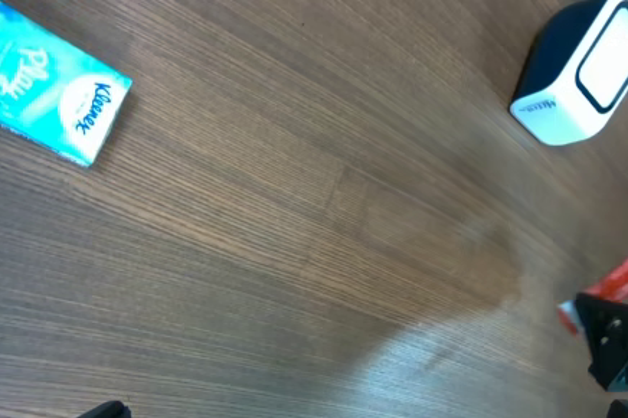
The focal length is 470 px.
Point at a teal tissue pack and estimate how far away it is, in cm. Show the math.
Position in the image: (5, 69)
Opposite edges: (3, 125), (48, 33)
Span in pixels = sqrt((48 - 3)**2 + (125 - 33)**2) = 102 px
Actual span ~ 5.0 cm
Depth = focal length * actual span / span in pixels = 470 * 5.0 / 102 = 23.0 cm
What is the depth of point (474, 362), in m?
0.48
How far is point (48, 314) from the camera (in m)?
0.26
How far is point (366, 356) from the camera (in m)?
0.40
